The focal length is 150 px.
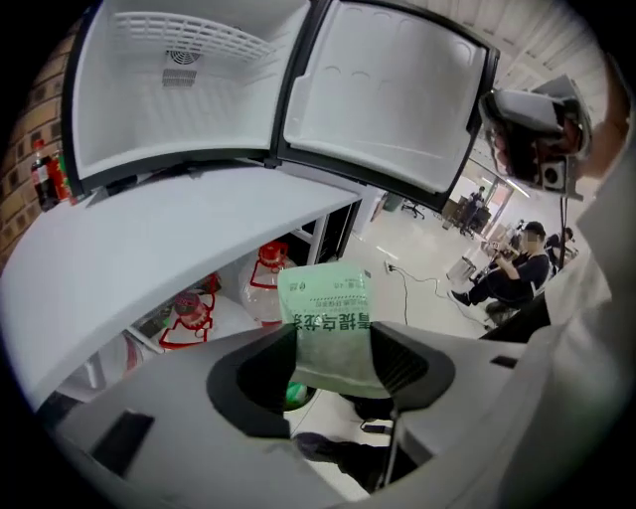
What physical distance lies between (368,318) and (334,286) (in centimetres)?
2.9

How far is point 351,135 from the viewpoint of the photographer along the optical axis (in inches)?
9.24

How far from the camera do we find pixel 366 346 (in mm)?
82

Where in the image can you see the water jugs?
[268, 283]

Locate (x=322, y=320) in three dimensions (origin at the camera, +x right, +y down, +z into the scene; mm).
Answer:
(-1, 41, 90)

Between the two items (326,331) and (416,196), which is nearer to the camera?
(326,331)

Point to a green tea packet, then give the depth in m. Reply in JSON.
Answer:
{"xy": [328, 318], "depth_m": 0.090}

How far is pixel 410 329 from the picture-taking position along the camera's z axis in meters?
0.07

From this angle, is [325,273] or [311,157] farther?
[311,157]

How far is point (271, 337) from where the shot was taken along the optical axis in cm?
7.1

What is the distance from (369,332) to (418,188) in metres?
0.28

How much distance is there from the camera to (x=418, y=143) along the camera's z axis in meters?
0.21

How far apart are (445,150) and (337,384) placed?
371mm

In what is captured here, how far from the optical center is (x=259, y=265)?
0.46m

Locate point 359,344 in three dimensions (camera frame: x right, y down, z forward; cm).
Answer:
(2.2, 5.5, 8.3)

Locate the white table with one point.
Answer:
(149,249)

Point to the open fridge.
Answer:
[199, 109]

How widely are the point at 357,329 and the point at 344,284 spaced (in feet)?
0.10

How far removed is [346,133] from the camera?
23.5cm

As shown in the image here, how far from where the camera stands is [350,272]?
9.9 cm
